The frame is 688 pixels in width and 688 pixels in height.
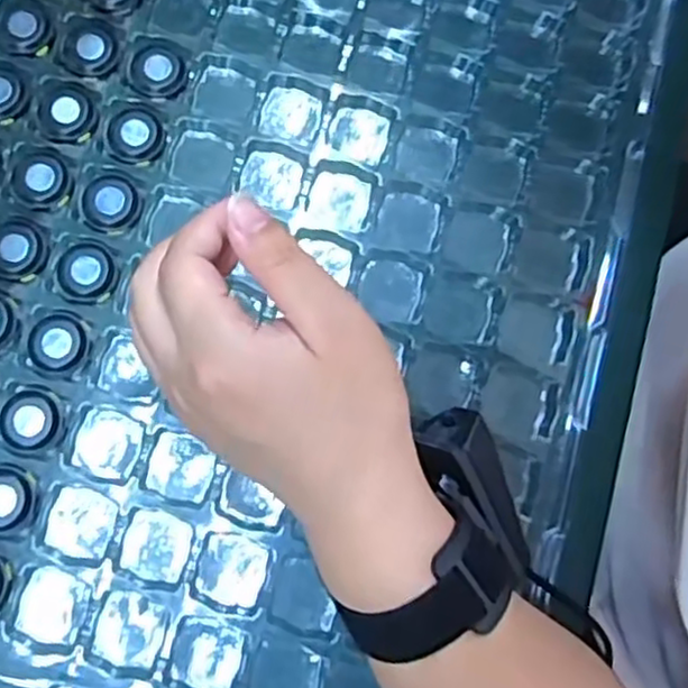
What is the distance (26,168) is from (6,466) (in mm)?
144

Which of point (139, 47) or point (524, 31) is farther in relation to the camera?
point (524, 31)

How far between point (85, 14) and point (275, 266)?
222 millimetres

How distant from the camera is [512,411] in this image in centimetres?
39.2

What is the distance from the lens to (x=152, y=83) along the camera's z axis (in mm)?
383

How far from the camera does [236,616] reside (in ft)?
1.19

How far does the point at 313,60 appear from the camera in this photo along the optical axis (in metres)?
0.40

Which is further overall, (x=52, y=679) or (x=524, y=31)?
(x=524, y=31)

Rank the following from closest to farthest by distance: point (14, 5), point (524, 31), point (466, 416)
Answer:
point (466, 416) → point (14, 5) → point (524, 31)

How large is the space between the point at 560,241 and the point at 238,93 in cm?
18.3

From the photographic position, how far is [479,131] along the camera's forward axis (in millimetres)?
407

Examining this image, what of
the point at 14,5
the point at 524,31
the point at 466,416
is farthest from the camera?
the point at 524,31

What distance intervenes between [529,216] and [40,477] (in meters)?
0.27

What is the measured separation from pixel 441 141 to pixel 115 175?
17.1cm

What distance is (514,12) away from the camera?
1.390 feet

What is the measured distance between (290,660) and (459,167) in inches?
9.91

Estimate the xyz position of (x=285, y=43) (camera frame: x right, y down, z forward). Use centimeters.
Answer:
(-3.1, -16.0, 40.2)

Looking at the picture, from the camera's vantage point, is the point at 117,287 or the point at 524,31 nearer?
the point at 117,287

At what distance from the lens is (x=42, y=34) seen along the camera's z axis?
0.38 meters

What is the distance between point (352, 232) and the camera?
39.4 cm

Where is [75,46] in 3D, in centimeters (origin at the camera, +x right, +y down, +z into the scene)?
(-13.9, -15.4, 38.1)

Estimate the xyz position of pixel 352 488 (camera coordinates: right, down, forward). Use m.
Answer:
(0.002, 0.049, 0.273)

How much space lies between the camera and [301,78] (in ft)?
1.29
